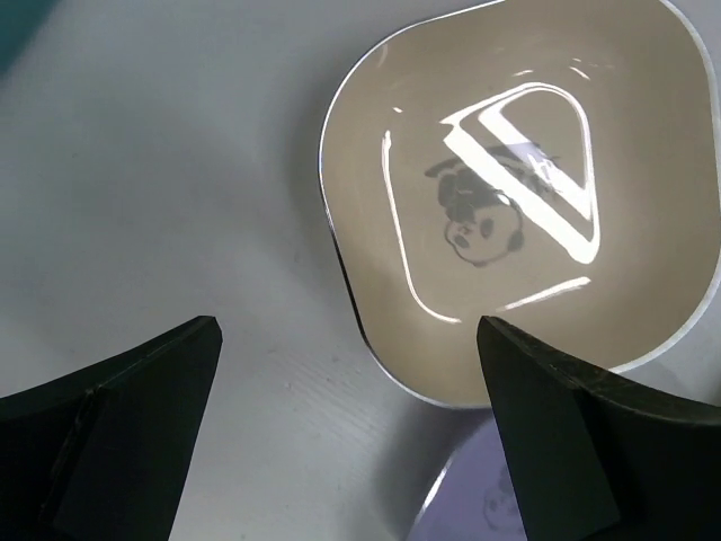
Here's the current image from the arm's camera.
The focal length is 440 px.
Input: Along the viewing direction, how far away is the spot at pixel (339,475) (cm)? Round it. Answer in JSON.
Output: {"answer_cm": 22}
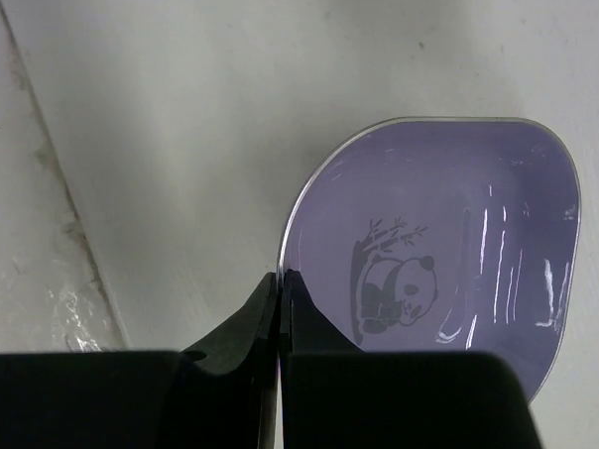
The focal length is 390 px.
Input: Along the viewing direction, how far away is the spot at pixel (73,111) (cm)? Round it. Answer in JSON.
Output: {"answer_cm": 21}
